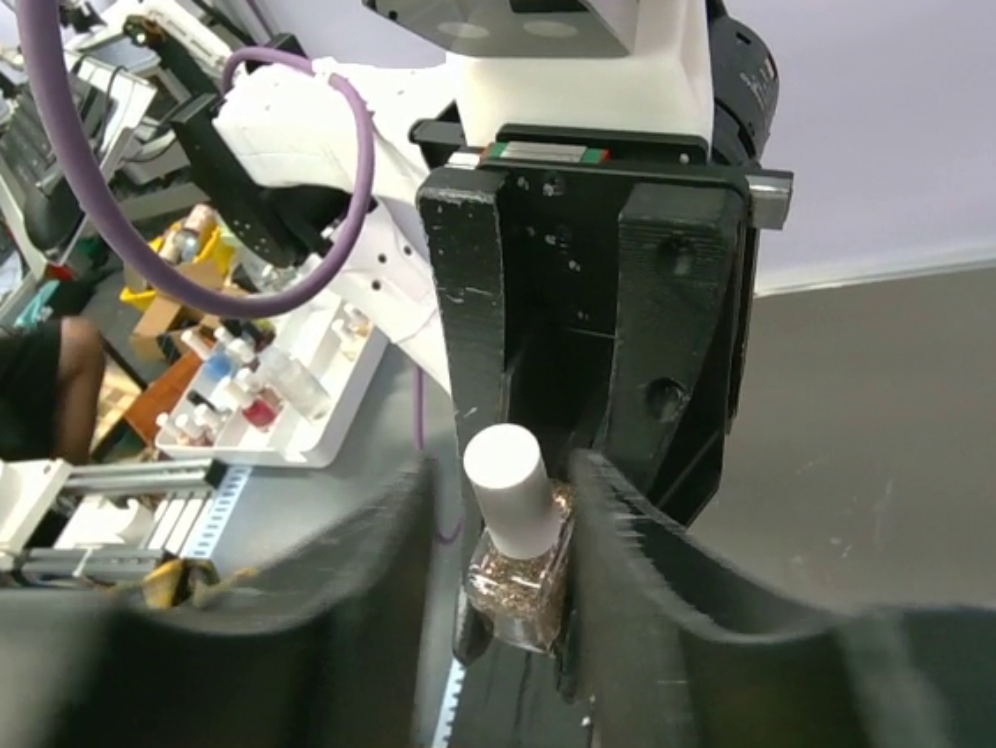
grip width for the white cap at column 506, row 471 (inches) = 0.6
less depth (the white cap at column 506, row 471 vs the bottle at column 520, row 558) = white cap
